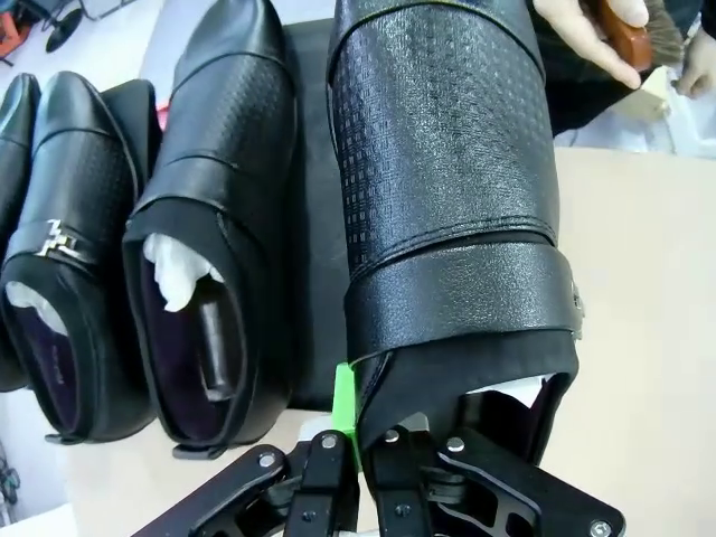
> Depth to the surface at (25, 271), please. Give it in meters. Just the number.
0.174
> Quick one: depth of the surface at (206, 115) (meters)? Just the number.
0.180
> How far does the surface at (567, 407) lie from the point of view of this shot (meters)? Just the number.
0.284
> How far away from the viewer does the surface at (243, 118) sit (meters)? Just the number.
0.184
